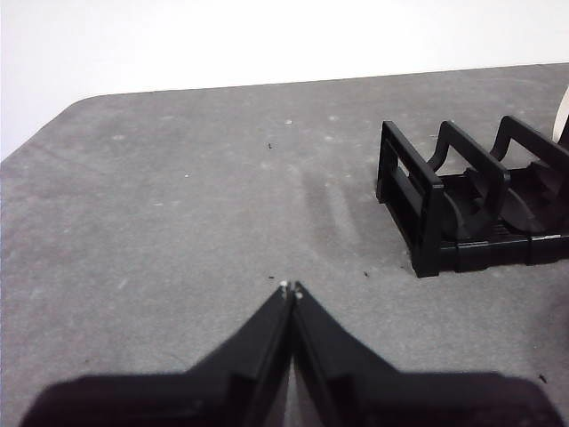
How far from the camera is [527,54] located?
0.76m

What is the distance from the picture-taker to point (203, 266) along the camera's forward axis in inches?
12.79

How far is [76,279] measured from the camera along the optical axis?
1.045 feet

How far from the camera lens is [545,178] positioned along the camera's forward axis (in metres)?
0.38

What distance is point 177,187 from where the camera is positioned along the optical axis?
435 mm

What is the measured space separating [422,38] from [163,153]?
20.19 inches

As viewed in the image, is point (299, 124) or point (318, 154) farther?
point (299, 124)

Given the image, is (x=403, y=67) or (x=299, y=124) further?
(x=403, y=67)

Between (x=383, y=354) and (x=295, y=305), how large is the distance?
161 mm

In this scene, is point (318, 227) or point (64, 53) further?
point (64, 53)

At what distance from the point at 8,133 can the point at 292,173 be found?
62.0 centimetres

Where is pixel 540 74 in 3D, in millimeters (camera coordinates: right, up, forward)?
(432, 243, 703)

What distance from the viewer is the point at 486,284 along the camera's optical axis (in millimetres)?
294

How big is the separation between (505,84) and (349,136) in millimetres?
332

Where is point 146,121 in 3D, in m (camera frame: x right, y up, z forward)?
(-0.220, 0.141, 0.615)

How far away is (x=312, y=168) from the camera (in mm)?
459

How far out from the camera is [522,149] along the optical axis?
0.47 m
